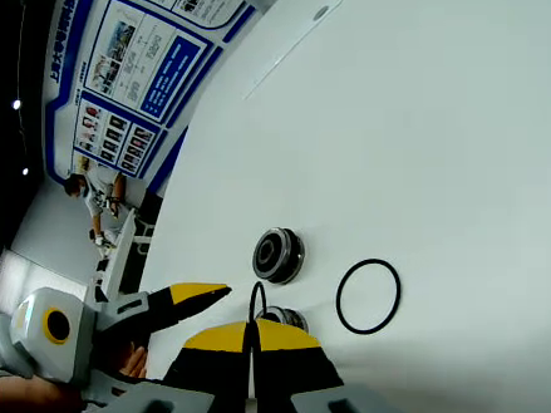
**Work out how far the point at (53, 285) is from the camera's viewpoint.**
The point at (53, 285) sits about 2970 mm away.

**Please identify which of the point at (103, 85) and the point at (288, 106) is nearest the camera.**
Closer: the point at (288, 106)

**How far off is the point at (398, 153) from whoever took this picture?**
I'd estimate 163 mm.

